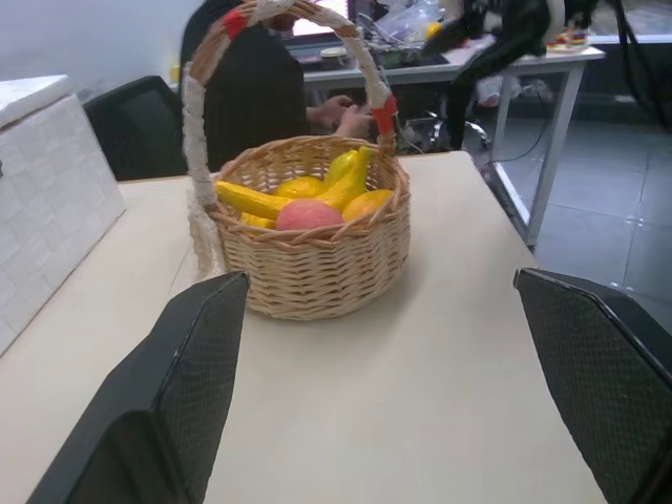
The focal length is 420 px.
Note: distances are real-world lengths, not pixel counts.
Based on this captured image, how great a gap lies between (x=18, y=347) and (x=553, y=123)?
4.578 feet

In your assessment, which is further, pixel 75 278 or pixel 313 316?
pixel 75 278

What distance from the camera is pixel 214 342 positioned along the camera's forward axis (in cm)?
7.5

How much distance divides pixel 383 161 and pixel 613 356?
0.351 m

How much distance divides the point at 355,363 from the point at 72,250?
38.6 centimetres

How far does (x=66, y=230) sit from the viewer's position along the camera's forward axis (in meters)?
0.494

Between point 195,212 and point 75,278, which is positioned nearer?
point 195,212

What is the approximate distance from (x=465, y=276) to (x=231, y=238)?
233 millimetres

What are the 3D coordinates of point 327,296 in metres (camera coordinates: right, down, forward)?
(-0.007, 0.034, 0.331)

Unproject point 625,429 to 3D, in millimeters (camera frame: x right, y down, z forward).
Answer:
(46, 28, 65)

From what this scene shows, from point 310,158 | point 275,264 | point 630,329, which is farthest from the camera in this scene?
point 310,158

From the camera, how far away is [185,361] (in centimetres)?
6.4

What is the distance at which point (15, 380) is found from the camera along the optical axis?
0.366 meters

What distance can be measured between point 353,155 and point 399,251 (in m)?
0.120

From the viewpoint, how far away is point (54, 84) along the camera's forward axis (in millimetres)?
475

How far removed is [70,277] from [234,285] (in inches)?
19.54

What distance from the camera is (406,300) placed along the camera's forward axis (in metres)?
0.394

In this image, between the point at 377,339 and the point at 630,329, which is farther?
the point at 377,339

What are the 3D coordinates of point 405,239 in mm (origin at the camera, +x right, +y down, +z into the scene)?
(62, -12, 371)

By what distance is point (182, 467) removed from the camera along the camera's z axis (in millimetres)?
61

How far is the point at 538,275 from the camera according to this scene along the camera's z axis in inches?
3.50

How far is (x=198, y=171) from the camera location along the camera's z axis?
291mm

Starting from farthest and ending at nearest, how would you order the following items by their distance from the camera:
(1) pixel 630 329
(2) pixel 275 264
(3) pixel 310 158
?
(3) pixel 310 158 > (2) pixel 275 264 > (1) pixel 630 329
